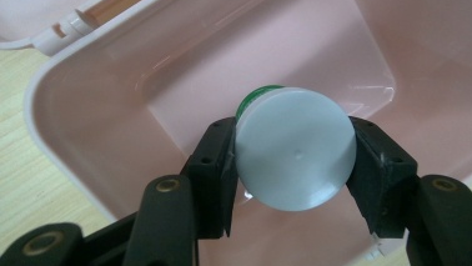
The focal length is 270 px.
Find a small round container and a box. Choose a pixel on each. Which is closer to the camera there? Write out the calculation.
Small round container: at (295, 136), depth ≈ 8.7 cm
Box: at (405, 43), depth ≈ 21.9 cm
Comparison: 8.7 < 21.9
Closer: small round container
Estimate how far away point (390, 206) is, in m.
0.074
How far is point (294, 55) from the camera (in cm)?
24.1
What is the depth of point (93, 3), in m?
0.104
